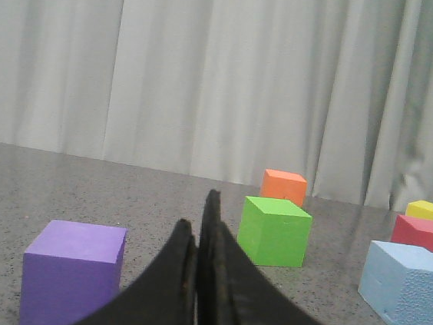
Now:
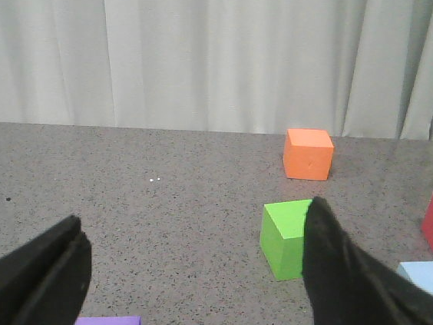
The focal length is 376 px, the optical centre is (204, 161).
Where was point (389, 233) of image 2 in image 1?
[359, 253]
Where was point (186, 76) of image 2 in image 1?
[177, 120]
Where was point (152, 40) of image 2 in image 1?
[152, 84]
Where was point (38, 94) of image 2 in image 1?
[35, 119]
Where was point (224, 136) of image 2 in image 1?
[204, 180]
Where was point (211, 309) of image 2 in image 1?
hidden
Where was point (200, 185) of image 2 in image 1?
[181, 202]
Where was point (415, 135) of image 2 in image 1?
[377, 203]
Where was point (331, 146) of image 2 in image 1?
[304, 181]
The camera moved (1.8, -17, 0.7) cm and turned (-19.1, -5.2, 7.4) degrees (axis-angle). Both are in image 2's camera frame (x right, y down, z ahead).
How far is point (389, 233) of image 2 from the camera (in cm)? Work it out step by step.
Same point in image 1: (359, 253)
Lens distortion: small
Corrected for the turn = (359, 253) rotated by (19.1, 5.2, -7.4) degrees = (401, 104)
Shift in y = 104 - 233 = -129 px
Pixels from centre = 104 - 161 = -57 px
Depth = (focal length * move down - pixels from centre * move ahead) / shift = (376 * (-17) - (-57) * 0.7) / (-129) = (-6392 - (-39.9)) / (-129) = -6352.1 / (-129) = 49.2 cm
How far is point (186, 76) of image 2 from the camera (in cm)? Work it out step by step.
Same point in image 1: (177, 120)
Lens distortion: small
Corrected for the turn = (177, 120) rotated by (19.1, 5.2, -7.4) degrees = (196, -14)
Shift in y = -14 - 76 = -90 px
Pixels from centre = -14 - 161 = -175 px
Depth = (focal length * move down - pixels from centre * move ahead) / shift = (376 * (-17) - (-175) * 0.7) / (-90) = (-6392 - (-122.5)) / (-90) = -6269.5 / (-90) = 69.7 cm
